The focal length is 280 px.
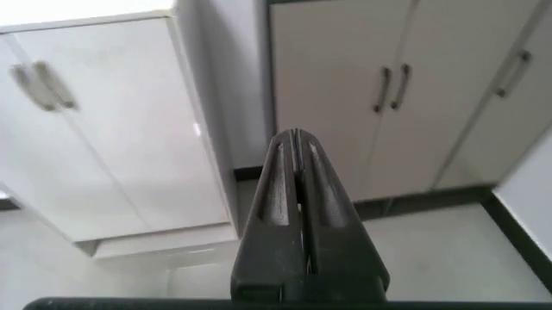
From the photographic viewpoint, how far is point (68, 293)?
89.4 cm

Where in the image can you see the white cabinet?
(103, 129)

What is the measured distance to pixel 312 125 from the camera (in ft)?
2.34
